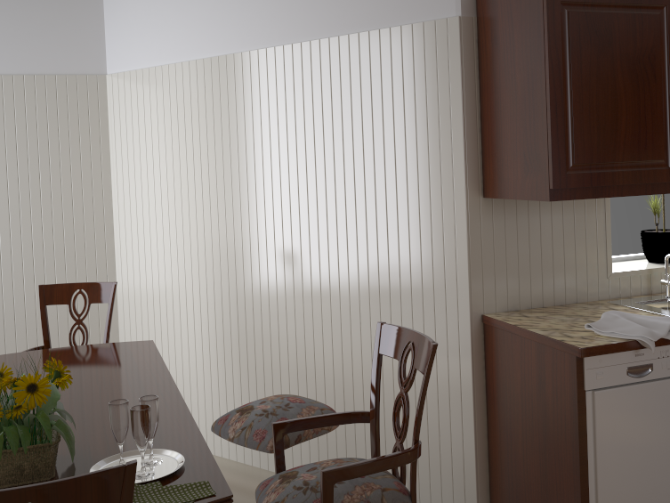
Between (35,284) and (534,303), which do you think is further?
(35,284)

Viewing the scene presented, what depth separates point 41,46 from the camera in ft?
13.6

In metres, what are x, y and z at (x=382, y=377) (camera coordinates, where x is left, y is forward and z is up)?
(-0.20, 3.29, -0.51)

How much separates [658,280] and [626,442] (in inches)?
38.1

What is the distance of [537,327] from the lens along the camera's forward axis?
2.74m

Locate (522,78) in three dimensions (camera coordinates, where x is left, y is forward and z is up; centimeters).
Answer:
(-64, 264, 59)

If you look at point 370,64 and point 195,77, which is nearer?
point 370,64

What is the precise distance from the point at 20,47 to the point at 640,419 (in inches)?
136

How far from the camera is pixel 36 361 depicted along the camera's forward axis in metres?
2.84

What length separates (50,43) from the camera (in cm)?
416

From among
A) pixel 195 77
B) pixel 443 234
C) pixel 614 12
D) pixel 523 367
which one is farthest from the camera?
pixel 195 77

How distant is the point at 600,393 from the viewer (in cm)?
249

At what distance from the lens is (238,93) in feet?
11.9

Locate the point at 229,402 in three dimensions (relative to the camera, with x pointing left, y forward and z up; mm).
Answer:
(511, 3904, -727)

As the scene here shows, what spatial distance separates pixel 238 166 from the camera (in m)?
3.69

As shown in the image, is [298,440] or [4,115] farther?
[4,115]

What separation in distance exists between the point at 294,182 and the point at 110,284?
900 mm

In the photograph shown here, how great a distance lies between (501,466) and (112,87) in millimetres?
2777

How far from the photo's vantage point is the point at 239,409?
2739 millimetres

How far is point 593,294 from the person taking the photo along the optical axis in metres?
3.17

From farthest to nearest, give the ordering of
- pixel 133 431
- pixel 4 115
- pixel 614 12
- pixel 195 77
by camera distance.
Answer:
pixel 4 115 → pixel 195 77 → pixel 614 12 → pixel 133 431

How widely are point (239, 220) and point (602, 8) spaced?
6.24 ft

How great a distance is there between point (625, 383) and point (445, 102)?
46.6 inches
